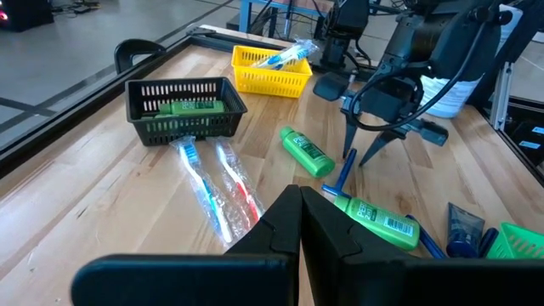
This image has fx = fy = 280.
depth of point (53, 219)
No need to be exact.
about 28 centimeters
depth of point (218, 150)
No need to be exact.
about 39 centimeters
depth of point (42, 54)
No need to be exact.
about 234 centimeters
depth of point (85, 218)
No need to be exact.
about 28 centimeters
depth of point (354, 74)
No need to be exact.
about 67 centimeters
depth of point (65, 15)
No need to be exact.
about 313 centimeters
